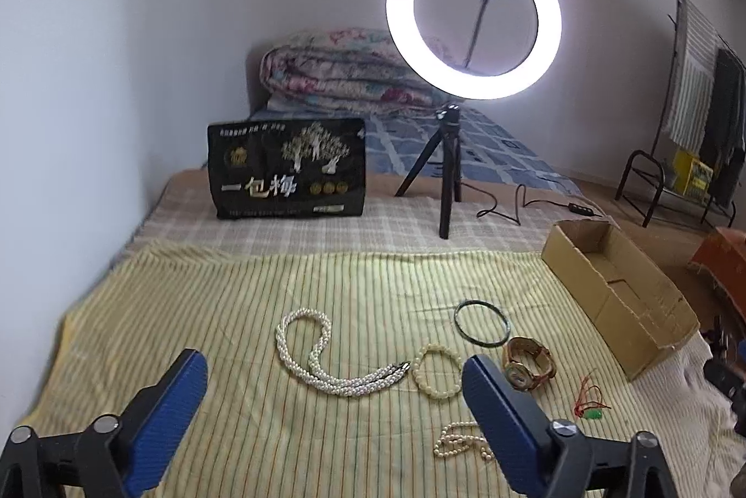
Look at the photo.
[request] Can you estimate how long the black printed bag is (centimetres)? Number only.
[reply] 23.5
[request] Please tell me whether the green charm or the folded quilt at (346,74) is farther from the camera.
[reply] folded quilt
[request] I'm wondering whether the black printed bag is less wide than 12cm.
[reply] no
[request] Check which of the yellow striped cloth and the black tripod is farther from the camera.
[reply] black tripod
